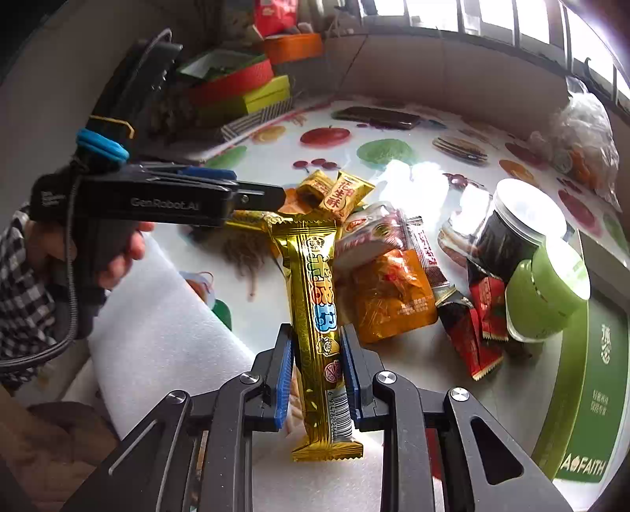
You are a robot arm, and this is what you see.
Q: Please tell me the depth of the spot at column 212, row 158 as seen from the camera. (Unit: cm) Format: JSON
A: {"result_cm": 39.8}
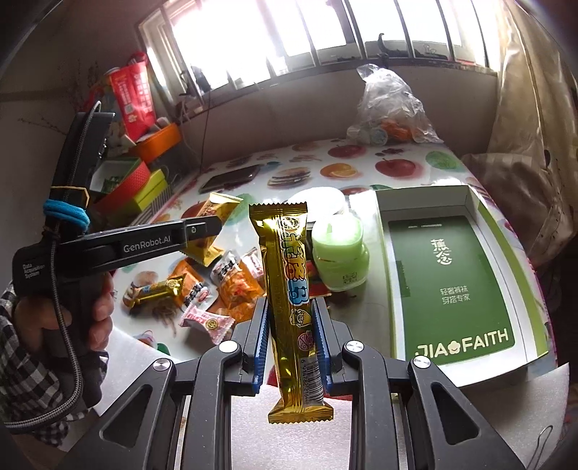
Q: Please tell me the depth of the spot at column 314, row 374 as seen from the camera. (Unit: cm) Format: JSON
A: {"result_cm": 9.5}
